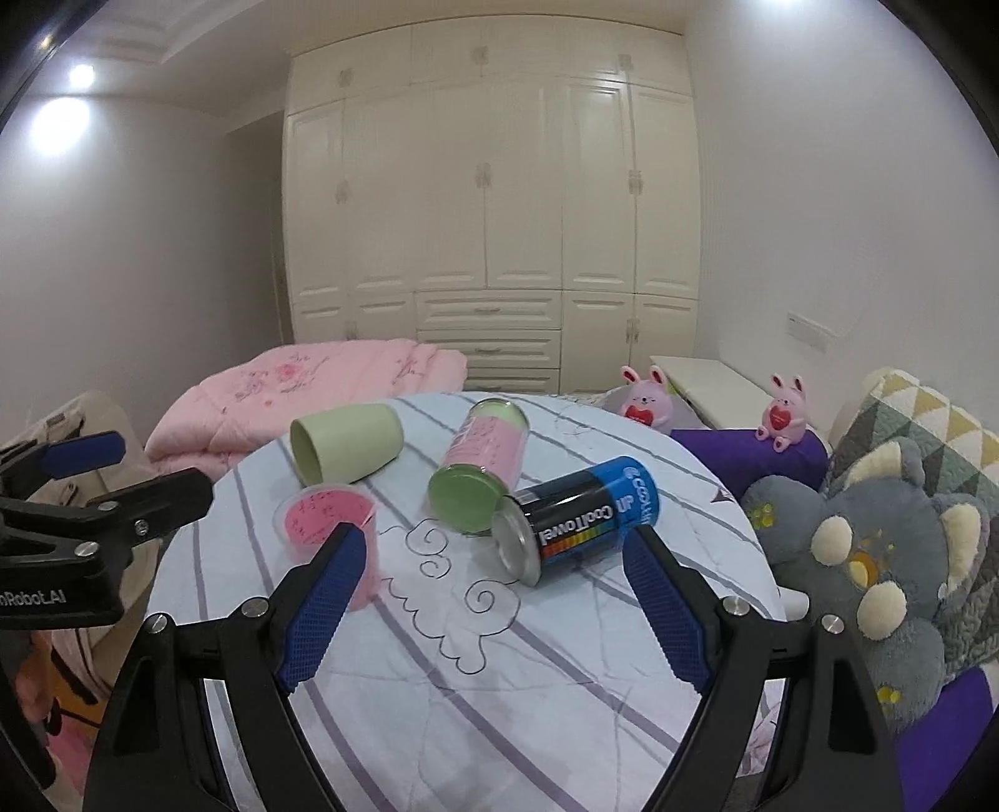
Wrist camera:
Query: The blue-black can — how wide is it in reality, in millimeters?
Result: 51 mm.
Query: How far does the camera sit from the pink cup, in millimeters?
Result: 228 mm.
